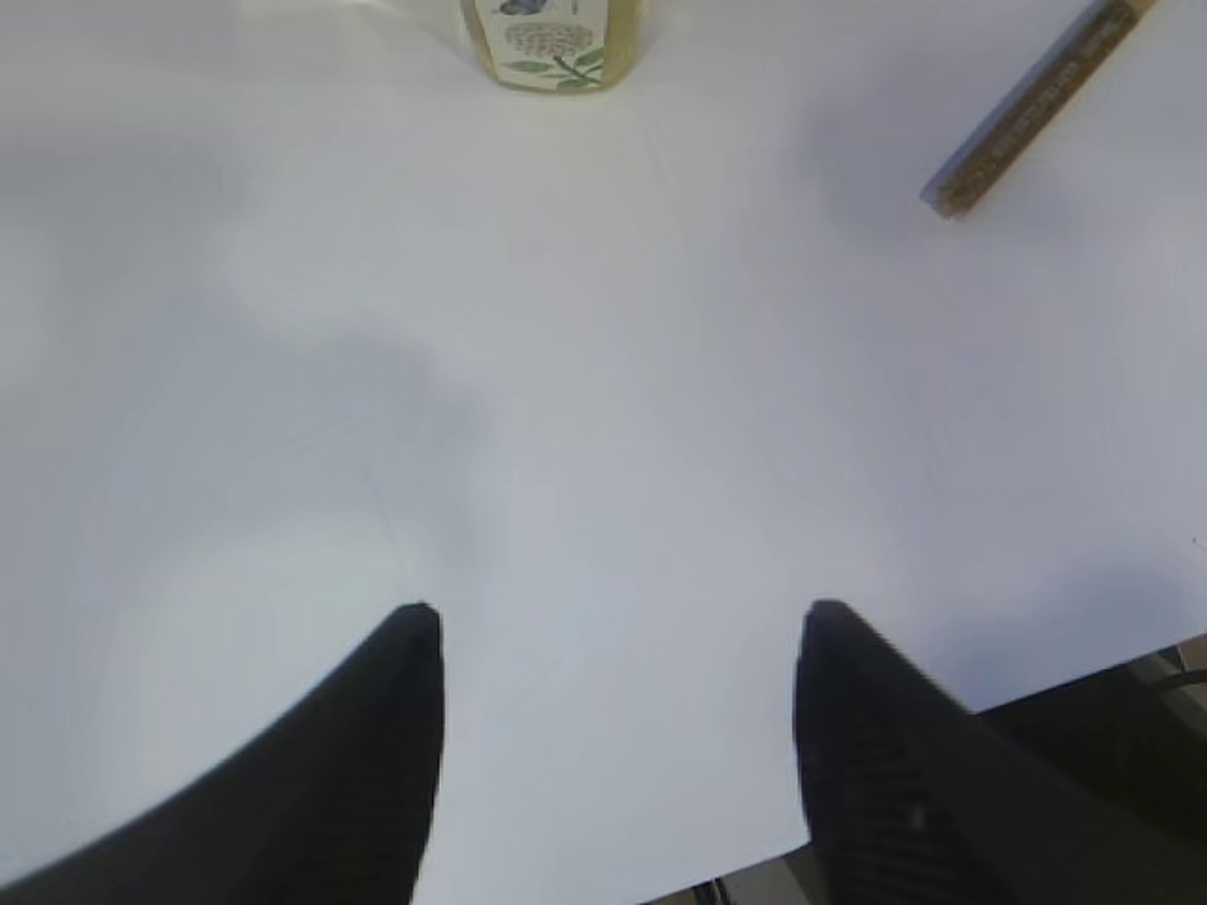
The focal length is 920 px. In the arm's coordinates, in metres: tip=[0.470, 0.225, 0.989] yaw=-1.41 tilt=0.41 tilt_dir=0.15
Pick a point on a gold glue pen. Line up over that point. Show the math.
Gold glue pen: pixel (1038, 104)
Going straight down, the gripper lands at: (609, 535)
Gap right in the image ≈ 0.152 m
Gap up in the image ≈ 0.155 m
Image right, in the arm's axes = (cos(yaw), sin(yaw)) = (cos(-1.41), sin(-1.41)) = (0.160, -0.987)
Image up, in the arm's axes = (-sin(yaw), cos(yaw)) = (0.987, 0.160)
Move = gap right · image right + gap up · image up = 0.152 · (0.160, -0.987) + 0.155 · (0.987, 0.160) = (0.177, -0.125) m
Target = tip + move = (0.470, 0.225) + (0.177, -0.125) = (0.647, 0.100) m
Distance to move = √(0.177² + (-0.125)²) = 0.217 m
Lined up before moving (within 0.02 m)? 0.217 ≥ 0.02, so no
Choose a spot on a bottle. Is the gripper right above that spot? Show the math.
Bottle: pixel (553, 38)
Going straight down, the gripper lands at: (609, 535)
Gap right in the image ≈ -0.019 m
Gap up in the image ≈ 0.159 m
Image right, in the arm's axes = (cos(yaw), sin(yaw)) = (cos(-1.41), sin(-1.41)) = (0.160, -0.987)
Image up, in the arm's axes = (-sin(yaw), cos(yaw)) = (0.987, 0.160)
Move = gap right · image right + gap up · image up = -0.019 · (0.160, -0.987) + 0.159 · (0.987, 0.160) = (0.154, 0.044) m
Target = tip + move = (0.470, 0.225) + (0.154, 0.044) = (0.624, 0.269) m
Distance to move = √(0.154² + 0.044²) = 0.160 m
Lined up (within 0.02 m)? 0.160 ≥ 0.02, so no
